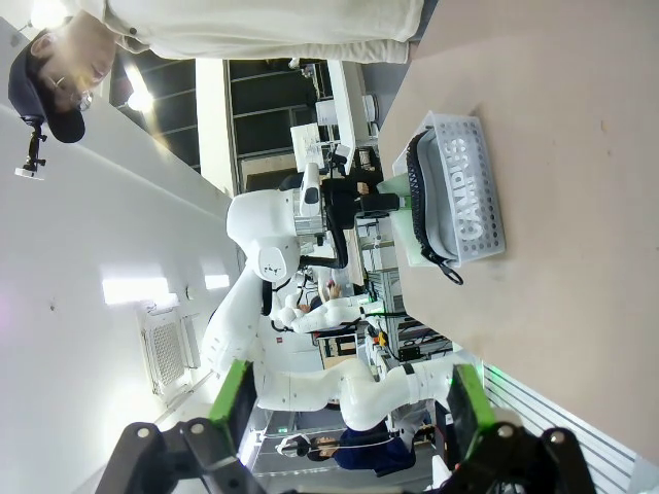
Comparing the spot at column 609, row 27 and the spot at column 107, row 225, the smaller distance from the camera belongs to the spot at column 609, row 27.
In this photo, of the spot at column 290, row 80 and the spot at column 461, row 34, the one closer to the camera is the spot at column 461, row 34.
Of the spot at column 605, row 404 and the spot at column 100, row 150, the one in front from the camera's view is the spot at column 605, row 404.
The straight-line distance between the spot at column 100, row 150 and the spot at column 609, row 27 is 3.66 metres.
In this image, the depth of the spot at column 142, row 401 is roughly 3.02 metres.
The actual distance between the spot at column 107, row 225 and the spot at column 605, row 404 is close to 3.53 metres.
